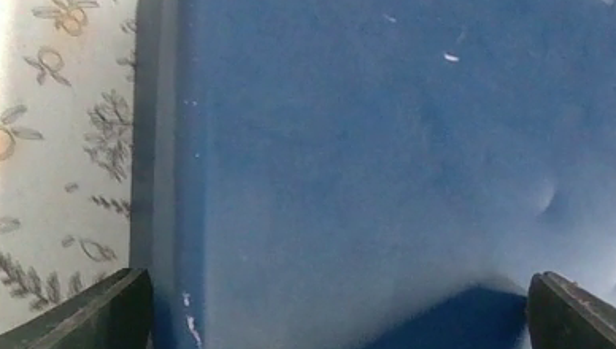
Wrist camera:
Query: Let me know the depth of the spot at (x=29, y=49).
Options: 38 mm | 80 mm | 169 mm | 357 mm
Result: 169 mm
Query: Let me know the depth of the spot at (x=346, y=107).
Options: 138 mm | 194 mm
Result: 138 mm
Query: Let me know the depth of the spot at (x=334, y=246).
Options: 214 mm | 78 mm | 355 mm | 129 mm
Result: 129 mm
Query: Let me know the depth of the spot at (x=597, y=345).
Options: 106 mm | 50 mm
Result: 106 mm
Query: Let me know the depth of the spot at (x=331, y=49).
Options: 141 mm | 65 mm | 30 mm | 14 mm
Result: 141 mm
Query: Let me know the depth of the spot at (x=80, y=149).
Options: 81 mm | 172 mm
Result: 172 mm
